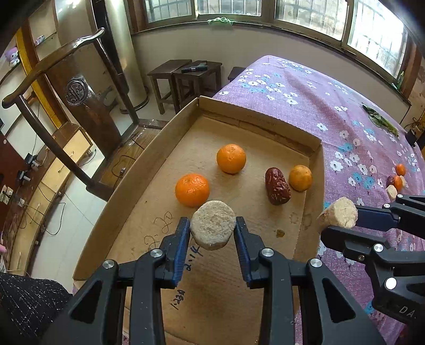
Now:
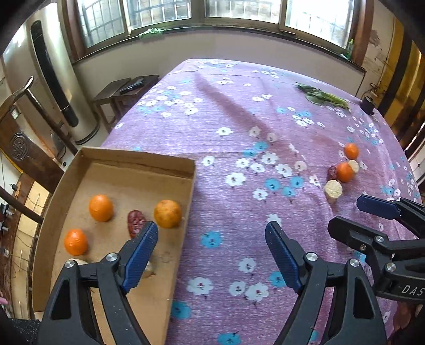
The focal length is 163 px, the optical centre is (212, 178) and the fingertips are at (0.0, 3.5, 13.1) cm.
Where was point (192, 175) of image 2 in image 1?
[313, 153]
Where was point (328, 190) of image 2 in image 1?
[389, 191]
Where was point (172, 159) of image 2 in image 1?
[305, 134]
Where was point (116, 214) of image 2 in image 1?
[244, 170]
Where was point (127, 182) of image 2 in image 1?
[251, 143]
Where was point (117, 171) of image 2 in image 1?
[236, 130]
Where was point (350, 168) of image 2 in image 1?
[401, 181]
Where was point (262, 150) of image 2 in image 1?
[349, 149]
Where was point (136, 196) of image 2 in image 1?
[262, 157]
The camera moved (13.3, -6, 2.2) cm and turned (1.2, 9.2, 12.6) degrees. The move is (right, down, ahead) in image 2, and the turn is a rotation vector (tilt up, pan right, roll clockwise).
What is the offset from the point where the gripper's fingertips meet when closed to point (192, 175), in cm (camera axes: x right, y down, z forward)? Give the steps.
In image 1: (313, 153)
Lens distortion: too large to triangulate
Depth by eye ≈ 22.2 cm
Right of the camera = (x - centre x) × depth / focal length = (192 - 212) × 22.2 / 163 = -2.7 cm
Down from the camera = (y - centre y) × depth / focal length = (175 - 178) × 22.2 / 163 = -0.4 cm
Offset = (right, down, depth) - fingertips = (-2.7, -0.4, 22.2) - (0.0, 3.5, 13.1) = (-2.7, -3.9, 9.1) cm
Between the fingers? no
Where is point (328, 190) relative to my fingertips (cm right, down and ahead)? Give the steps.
In image 1: (389, 191)
Lens distortion: too large to triangulate
Depth by eye ≈ 19.4 cm
Right of the camera ≈ 16.9 cm
Down from the camera ≈ 1.7 cm
Offset = (right, down, depth) - fingertips = (16.9, 1.7, 19.4) - (0.0, 3.5, 13.1) = (16.9, -1.8, 6.3) cm
Between the fingers? no
